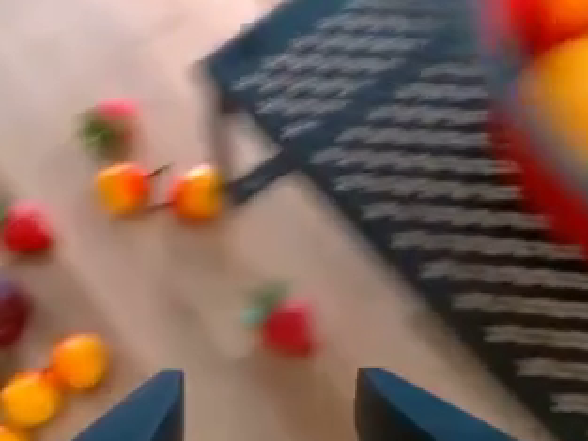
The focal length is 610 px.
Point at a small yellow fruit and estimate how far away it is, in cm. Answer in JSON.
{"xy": [29, 398], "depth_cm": 33.9}
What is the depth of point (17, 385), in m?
0.341
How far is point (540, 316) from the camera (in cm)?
21.4
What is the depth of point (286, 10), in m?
0.270
